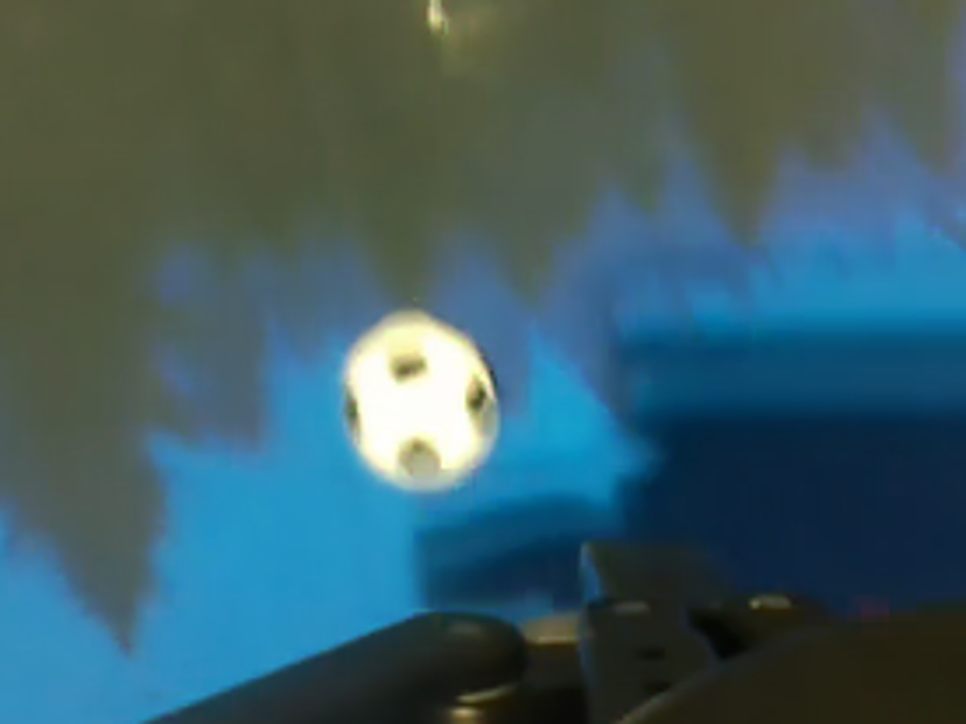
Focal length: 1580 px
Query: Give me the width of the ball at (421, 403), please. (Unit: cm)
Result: roughly 3.5 cm
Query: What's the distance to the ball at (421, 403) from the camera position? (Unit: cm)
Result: 35.5 cm or so.
